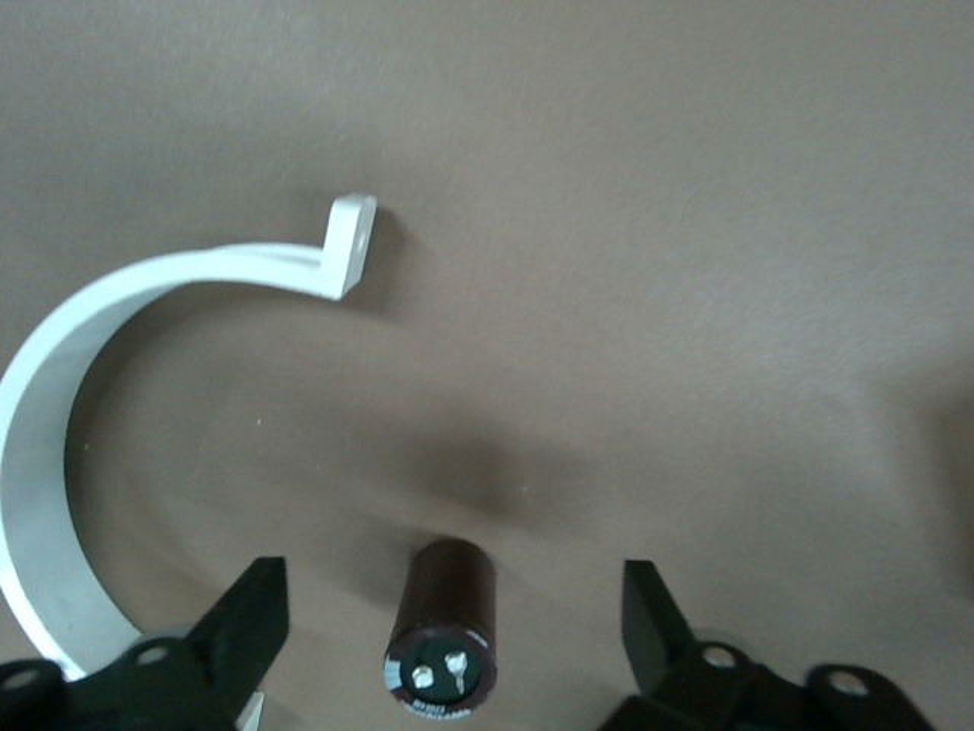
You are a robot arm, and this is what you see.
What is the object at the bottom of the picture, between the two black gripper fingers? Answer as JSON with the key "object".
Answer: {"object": "capacitor"}
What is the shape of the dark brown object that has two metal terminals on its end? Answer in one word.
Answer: Cylinder
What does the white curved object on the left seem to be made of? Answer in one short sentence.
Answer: It seems to be made of plastic.
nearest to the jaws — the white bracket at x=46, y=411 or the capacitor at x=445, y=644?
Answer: It would be the capacitor.
